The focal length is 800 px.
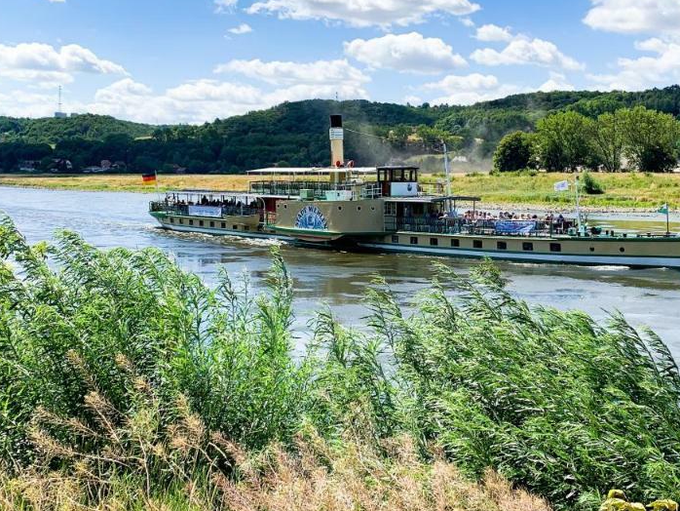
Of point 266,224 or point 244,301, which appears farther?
point 266,224

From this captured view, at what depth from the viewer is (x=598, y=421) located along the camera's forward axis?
8027mm

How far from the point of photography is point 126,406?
28.7ft

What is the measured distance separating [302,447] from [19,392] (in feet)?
10.4

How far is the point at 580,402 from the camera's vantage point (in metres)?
8.36

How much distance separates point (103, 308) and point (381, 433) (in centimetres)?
351

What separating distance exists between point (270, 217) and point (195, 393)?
5206 cm

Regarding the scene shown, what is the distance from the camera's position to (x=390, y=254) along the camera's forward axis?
50422mm

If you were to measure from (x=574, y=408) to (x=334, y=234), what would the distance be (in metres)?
43.0

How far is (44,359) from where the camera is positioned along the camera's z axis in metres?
8.71

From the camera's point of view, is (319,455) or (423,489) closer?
(423,489)

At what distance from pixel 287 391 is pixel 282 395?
163mm

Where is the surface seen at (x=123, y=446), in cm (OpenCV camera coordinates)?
(-200, 177, 776)

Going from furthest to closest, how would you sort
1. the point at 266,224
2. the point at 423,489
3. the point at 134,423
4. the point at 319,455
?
1. the point at 266,224
2. the point at 319,455
3. the point at 134,423
4. the point at 423,489

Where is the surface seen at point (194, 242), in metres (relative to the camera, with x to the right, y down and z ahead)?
(-10.69, -1.00, 60.84)

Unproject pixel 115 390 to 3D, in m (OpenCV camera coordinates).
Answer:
(-2.34, 1.41, 8.77)

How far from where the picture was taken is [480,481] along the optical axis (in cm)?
773

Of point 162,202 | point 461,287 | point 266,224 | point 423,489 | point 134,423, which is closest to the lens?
point 423,489

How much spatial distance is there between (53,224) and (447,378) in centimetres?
6339

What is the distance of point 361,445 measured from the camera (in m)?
7.52

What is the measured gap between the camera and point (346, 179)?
56329 mm

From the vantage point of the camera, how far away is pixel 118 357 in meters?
8.03
